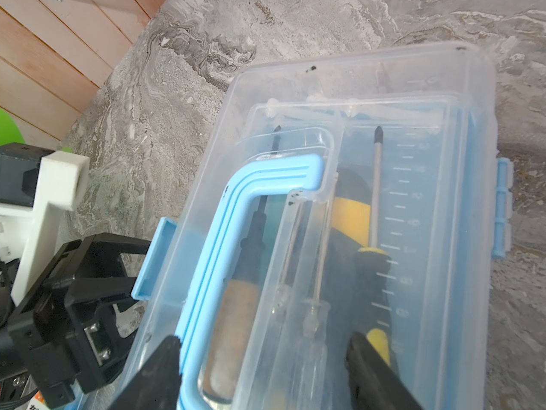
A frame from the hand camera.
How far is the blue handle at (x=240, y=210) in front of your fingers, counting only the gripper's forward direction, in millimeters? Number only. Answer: 64
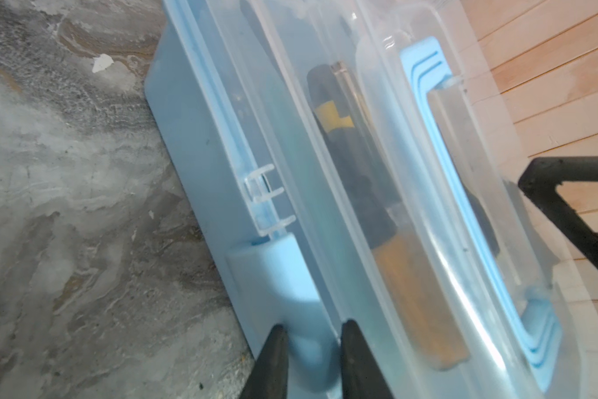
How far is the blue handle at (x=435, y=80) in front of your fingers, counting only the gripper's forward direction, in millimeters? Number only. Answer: 48
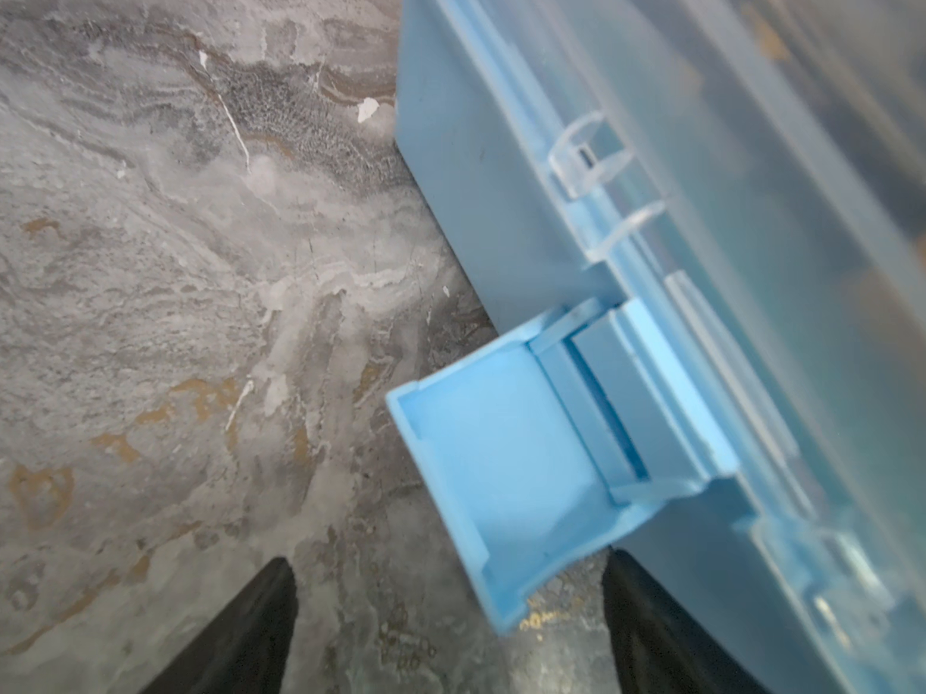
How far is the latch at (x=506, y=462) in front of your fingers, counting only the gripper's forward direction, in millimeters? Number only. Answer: 10
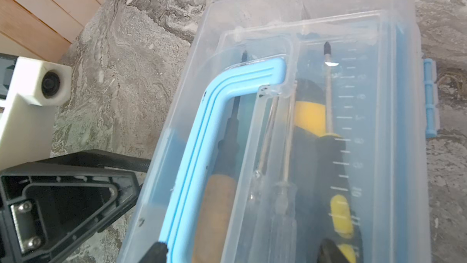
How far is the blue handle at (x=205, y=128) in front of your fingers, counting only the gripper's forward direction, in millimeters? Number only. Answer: 61
